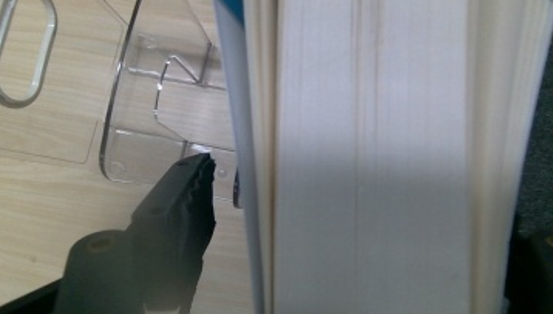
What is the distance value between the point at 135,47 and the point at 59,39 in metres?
0.188

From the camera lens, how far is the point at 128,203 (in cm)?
31.0

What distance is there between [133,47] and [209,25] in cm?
13.1

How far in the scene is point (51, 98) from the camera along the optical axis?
1.084 feet

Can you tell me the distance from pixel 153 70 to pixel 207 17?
0.096m

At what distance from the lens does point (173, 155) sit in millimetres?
311

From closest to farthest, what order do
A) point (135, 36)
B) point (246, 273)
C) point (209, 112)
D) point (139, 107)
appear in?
1. point (135, 36)
2. point (139, 107)
3. point (246, 273)
4. point (209, 112)

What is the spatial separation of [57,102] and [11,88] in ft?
0.176

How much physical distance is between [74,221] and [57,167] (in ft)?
0.182

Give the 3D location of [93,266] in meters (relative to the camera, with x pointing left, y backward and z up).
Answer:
(0.034, -0.063, -0.021)

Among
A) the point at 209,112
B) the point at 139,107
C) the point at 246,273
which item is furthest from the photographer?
the point at 209,112

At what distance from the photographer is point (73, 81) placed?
0.331m

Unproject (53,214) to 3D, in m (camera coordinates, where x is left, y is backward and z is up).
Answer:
(0.210, -0.315, -0.054)

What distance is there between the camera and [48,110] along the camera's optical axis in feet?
1.079

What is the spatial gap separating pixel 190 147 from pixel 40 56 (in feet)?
0.429

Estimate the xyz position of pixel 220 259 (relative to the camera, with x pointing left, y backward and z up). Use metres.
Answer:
(0.050, -0.295, -0.090)

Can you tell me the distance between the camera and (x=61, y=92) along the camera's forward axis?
13.00 inches

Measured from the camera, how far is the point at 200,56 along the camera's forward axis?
0.322 metres

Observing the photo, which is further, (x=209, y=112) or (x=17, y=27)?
(x=17, y=27)

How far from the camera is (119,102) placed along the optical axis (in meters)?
0.203

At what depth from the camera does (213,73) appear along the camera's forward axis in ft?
1.048

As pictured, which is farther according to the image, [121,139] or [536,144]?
[536,144]
